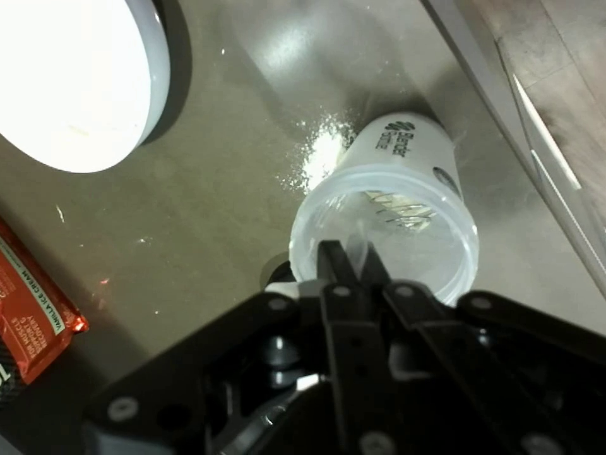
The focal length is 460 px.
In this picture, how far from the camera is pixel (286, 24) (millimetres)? 311
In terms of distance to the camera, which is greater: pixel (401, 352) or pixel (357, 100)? pixel (357, 100)
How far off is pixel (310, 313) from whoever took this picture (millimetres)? 126
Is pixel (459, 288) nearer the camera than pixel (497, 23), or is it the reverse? pixel (459, 288)
